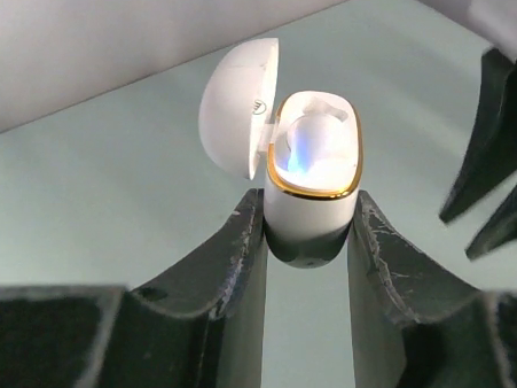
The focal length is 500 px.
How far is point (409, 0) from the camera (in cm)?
92.5
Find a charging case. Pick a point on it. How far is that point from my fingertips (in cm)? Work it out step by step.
Where the fingertips would meet: at (313, 203), depth ≈ 14.9 cm
Charging case: at (303, 133), depth ≈ 11.9 cm
Ahead = object depth - fingertip depth = 11.9 - 14.9 = -3.0 cm
Right of the fingertips ≈ -0.2 cm
Down from the fingertips ≈ -2.0 cm
Distance = sqrt(ahead^2 + right^2 + down^2) = sqrt((-3.0)^2 + (-0.2)^2 + (-2.0)^2) = 3.6 cm
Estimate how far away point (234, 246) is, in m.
0.099
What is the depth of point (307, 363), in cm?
42.4
